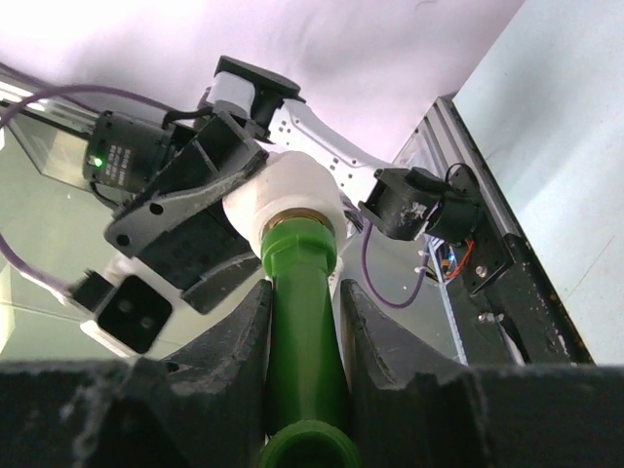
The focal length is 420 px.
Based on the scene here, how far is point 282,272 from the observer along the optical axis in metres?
0.14

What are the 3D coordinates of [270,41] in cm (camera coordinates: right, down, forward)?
(-7.0, -32.4, 70.4)

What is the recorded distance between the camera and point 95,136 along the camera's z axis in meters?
0.30

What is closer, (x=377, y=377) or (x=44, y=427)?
(x=44, y=427)

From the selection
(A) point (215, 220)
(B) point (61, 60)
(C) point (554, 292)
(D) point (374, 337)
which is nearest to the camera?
(D) point (374, 337)

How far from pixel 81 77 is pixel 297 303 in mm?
807

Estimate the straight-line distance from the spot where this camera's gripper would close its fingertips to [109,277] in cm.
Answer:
17.3

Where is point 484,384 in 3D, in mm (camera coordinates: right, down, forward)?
(13, 12, 32)

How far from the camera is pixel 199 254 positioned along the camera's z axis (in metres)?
0.26

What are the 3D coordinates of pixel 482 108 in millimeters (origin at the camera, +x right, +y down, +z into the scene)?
(258, -190, 636)

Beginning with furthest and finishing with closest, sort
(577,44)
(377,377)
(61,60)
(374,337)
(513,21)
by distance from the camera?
(61,60) > (513,21) > (577,44) > (374,337) > (377,377)

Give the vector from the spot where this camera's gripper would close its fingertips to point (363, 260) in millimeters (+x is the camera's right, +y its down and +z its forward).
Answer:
(104, 35, 692)

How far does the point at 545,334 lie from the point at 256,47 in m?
0.61

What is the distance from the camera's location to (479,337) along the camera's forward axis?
486 mm

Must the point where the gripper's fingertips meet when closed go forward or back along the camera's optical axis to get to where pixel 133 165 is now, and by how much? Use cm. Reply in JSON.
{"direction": "forward", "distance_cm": 15.5}

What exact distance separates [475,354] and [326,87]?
0.52m

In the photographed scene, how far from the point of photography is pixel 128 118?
1.014ft

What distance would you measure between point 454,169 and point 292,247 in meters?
0.56

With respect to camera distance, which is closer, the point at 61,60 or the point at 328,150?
the point at 328,150

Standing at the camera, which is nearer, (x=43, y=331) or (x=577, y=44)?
(x=577, y=44)

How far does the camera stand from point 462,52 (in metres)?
0.71

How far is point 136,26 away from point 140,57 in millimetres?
50

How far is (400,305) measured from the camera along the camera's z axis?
0.66 m

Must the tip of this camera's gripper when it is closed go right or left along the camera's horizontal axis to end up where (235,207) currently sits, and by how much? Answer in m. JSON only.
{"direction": "left", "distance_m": 0.033}

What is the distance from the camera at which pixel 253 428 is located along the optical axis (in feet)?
0.28

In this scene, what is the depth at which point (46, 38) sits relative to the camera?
0.70 metres

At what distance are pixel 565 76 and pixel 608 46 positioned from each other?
0.168ft
